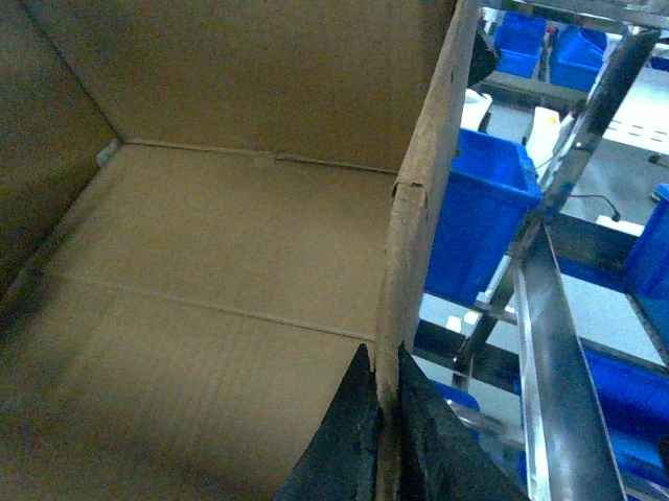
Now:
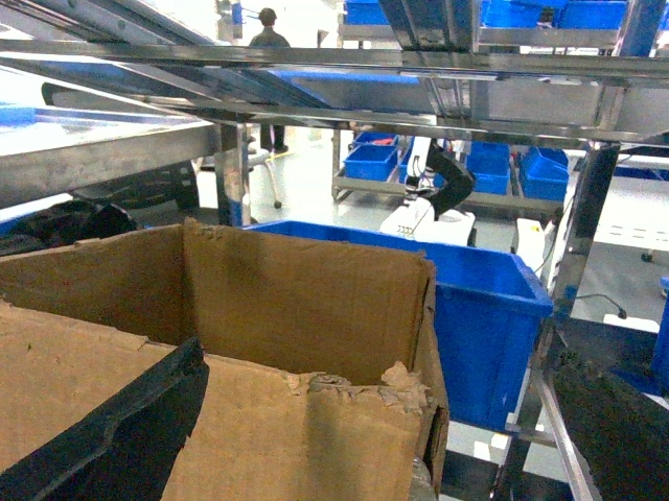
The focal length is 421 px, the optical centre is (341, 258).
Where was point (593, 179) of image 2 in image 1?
[621, 68]
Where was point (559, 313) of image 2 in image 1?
[551, 208]
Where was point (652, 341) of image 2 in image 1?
[631, 244]
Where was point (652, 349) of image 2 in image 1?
[629, 251]
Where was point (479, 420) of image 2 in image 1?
[452, 294]
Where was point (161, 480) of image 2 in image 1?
on the gripper
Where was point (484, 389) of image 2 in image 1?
[462, 269]
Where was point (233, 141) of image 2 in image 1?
out of view
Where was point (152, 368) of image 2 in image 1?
on the gripper
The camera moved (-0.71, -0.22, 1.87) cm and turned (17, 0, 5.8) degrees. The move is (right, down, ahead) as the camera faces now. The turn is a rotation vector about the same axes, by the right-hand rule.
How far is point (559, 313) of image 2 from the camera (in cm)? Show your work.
Match in image 1: (551, 208)
Lens distortion: small
Without the rotation = (551, 208) rotated by (-17, 0, -5.8) degrees = (552, 312)
Shift in x = 552 − 559 = -7 px, too small to triangulate
Depth ≈ 75.8 cm
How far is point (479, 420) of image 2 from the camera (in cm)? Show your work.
Match in image 1: (452, 294)
Lens distortion: small
Without the rotation = (452, 294) rotated by (-17, 0, -5.8) degrees = (470, 414)
Shift in x = 470 − 479 = -9 px, too small to triangulate
Depth ≈ 55.7 cm
